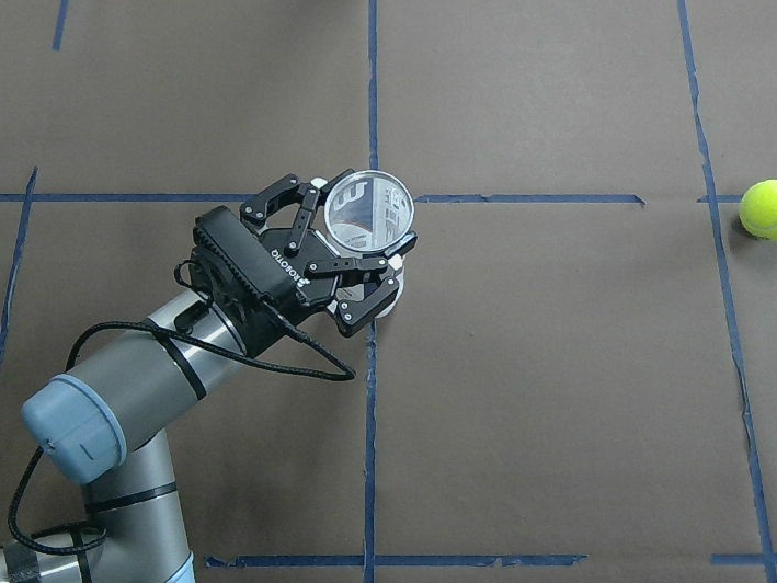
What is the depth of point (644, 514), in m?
0.77
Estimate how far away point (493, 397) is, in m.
0.82
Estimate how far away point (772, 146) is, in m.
0.93
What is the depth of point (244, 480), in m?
0.79
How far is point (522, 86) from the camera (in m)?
0.95
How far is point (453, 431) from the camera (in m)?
0.80
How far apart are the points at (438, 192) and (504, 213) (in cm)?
8.1
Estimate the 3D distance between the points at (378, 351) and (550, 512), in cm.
24.2
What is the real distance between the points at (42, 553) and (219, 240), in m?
0.28
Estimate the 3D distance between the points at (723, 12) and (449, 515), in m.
0.73
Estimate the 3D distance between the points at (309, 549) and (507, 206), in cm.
43.7
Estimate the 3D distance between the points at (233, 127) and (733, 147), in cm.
60.6
